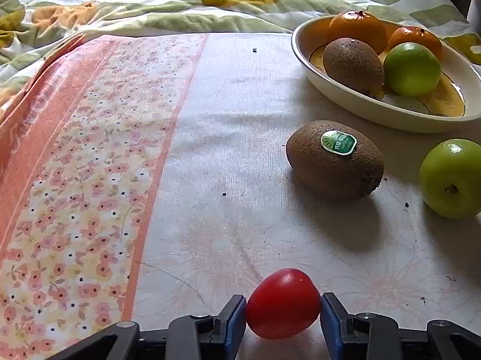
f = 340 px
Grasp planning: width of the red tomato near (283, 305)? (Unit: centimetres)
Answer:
3.4cm
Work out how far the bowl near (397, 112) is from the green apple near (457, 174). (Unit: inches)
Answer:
2.7in
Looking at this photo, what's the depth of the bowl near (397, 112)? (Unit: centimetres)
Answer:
22.6cm
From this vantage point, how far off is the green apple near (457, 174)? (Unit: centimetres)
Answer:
18.7cm
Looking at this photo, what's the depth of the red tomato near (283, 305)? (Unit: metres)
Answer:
0.140m
